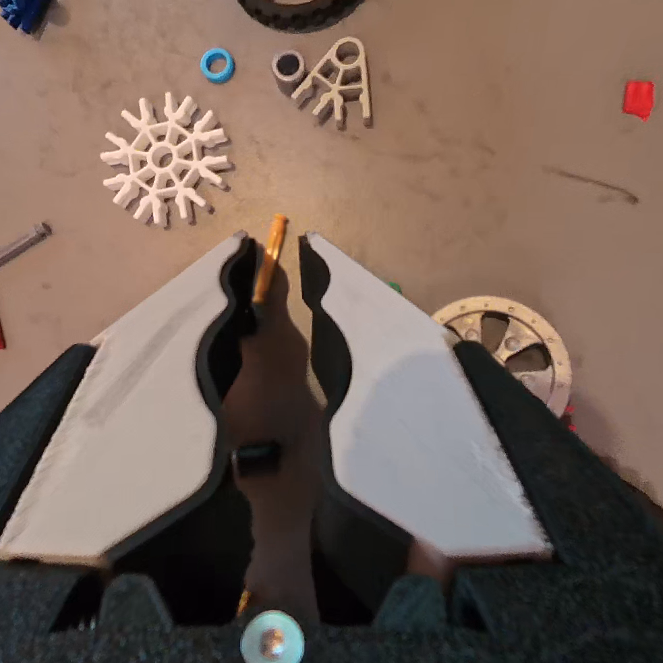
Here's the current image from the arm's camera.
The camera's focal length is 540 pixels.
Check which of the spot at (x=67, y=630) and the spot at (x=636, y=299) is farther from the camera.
the spot at (x=636, y=299)

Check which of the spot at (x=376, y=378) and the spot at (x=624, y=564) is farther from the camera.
the spot at (x=376, y=378)

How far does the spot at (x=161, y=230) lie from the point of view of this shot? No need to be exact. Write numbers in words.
fifteen centimetres

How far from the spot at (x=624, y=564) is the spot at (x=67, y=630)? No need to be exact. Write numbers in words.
six centimetres

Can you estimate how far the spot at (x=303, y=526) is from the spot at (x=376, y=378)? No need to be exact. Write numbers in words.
eight centimetres

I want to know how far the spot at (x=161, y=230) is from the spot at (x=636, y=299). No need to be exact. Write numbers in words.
thirteen centimetres

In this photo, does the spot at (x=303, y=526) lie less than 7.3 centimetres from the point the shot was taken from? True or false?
false

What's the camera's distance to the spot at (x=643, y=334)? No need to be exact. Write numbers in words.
fifteen centimetres

